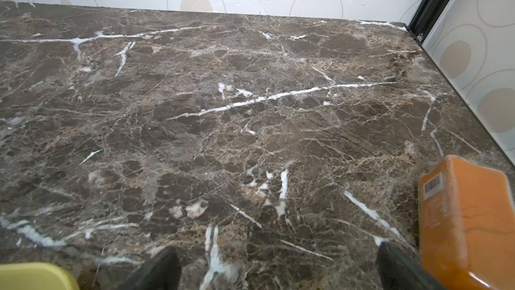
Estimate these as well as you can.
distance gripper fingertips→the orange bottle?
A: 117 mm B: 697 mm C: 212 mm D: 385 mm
A
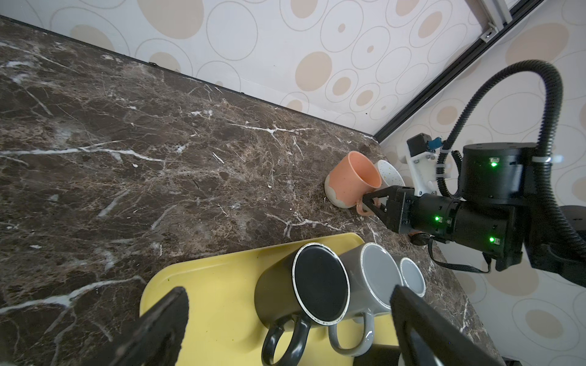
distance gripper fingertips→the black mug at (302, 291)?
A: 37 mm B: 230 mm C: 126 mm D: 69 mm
C
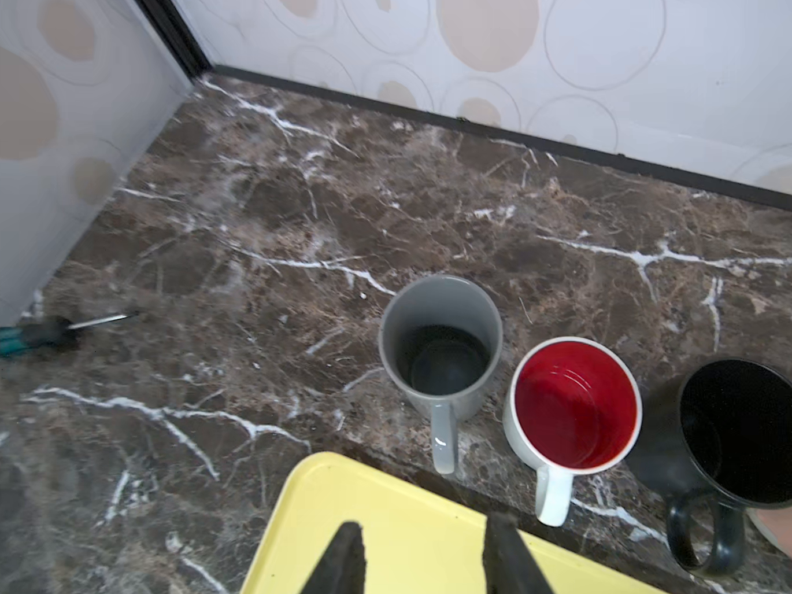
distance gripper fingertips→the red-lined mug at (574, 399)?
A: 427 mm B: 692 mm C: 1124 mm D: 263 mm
D
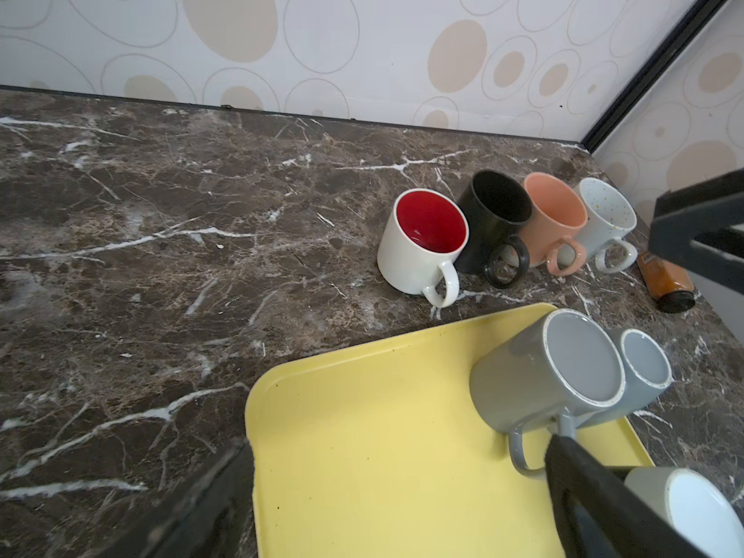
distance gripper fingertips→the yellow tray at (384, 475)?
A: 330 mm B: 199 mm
B
